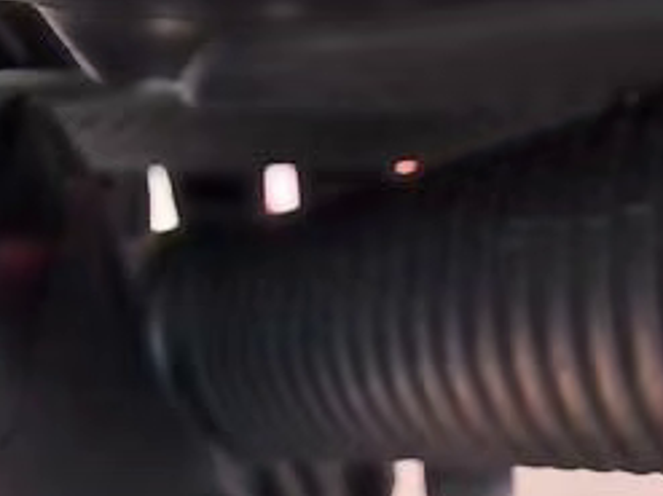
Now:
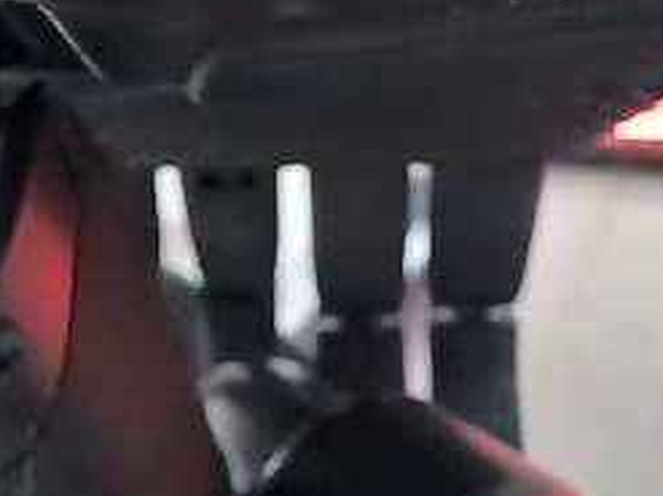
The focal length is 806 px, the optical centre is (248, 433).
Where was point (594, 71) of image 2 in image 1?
on the gripper
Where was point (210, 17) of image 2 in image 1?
on the gripper
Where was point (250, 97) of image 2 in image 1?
on the gripper
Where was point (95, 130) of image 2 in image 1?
on the gripper
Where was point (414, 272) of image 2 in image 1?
hidden
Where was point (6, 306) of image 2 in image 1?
moved
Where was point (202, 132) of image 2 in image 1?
on the gripper
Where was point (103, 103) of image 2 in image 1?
on the gripper
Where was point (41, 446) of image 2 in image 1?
on the gripper
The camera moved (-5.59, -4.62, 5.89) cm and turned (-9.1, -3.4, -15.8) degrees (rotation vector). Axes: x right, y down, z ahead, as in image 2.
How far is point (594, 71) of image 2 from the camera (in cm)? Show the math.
Same point in image 1: it moves with the camera, so can't triangulate
Depth: about 5.9 cm
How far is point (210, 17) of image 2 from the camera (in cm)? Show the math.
Same point in image 1: it moves with the camera, so can't triangulate
Depth: about 5.3 cm
